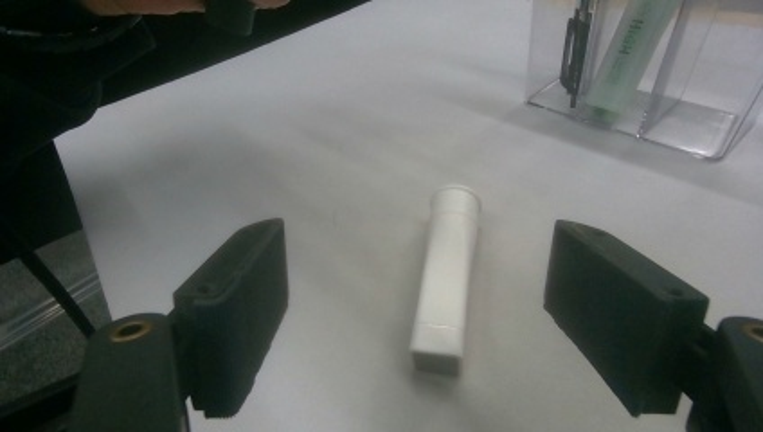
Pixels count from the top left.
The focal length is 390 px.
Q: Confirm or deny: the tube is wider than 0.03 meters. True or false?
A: False.
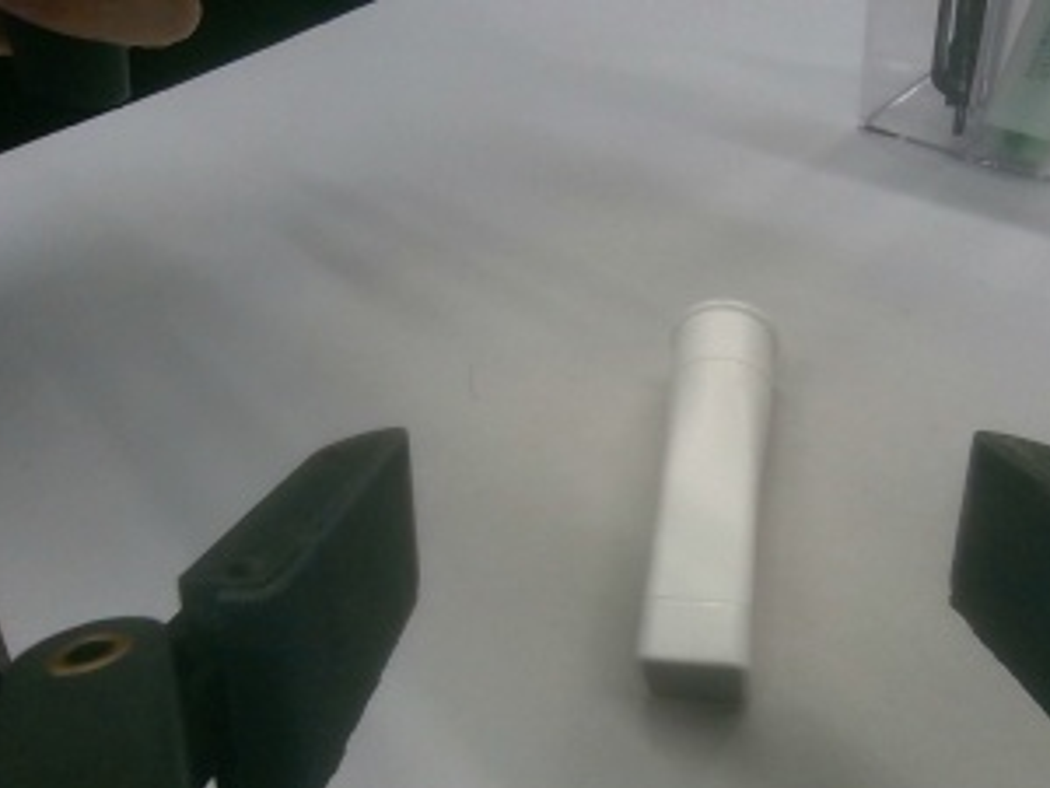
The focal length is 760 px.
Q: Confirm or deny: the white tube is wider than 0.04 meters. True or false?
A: False.
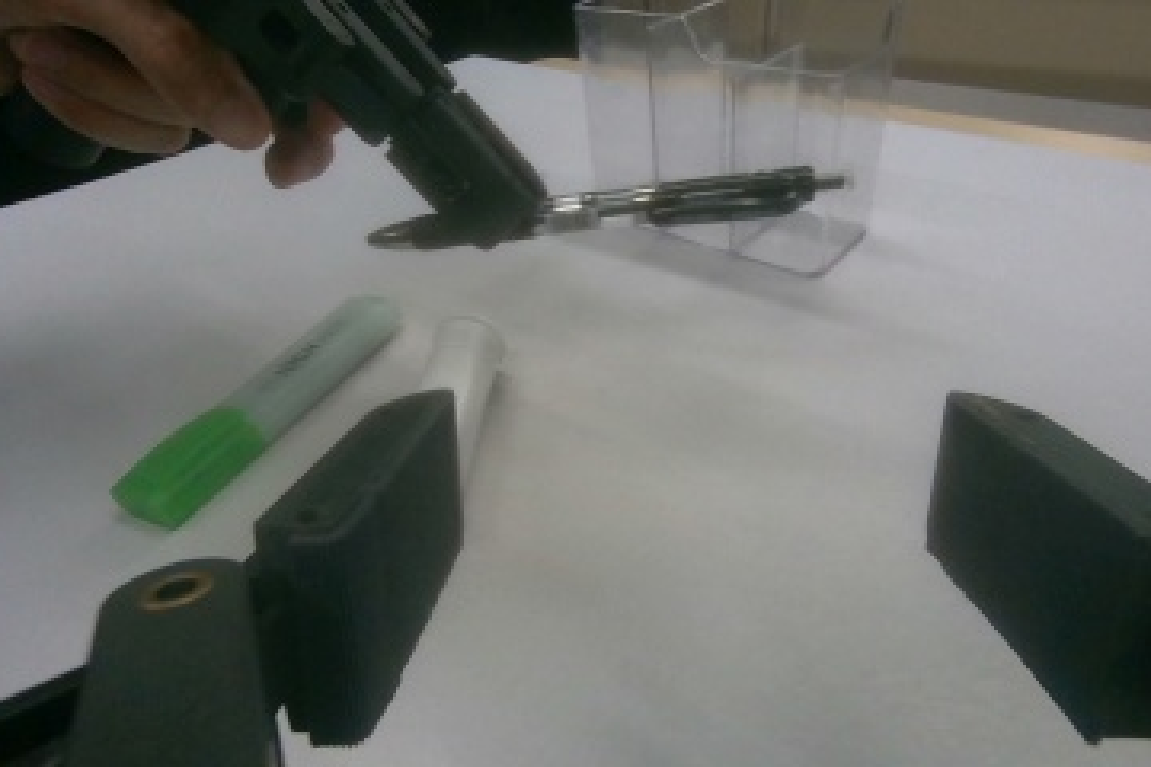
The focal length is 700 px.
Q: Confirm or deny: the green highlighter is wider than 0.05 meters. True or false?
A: False.
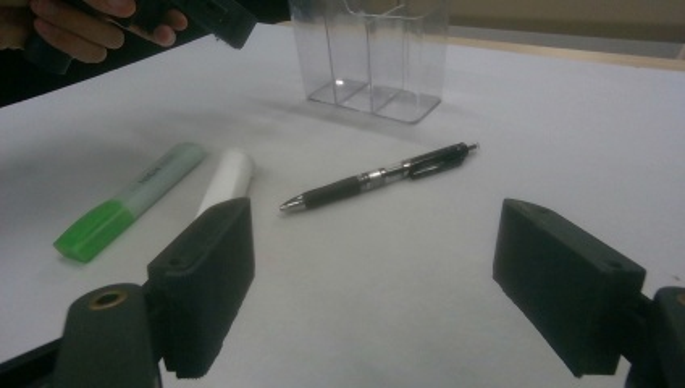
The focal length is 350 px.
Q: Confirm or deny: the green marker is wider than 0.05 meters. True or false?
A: False.
